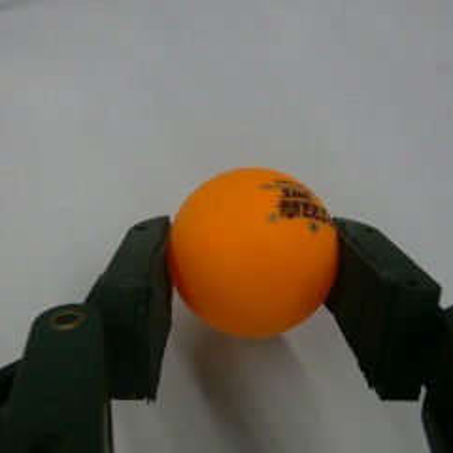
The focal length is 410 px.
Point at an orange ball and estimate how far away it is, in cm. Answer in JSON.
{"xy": [251, 253], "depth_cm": 6.9}
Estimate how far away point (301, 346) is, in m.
0.128
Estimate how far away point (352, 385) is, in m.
0.124
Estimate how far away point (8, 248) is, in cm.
13.3
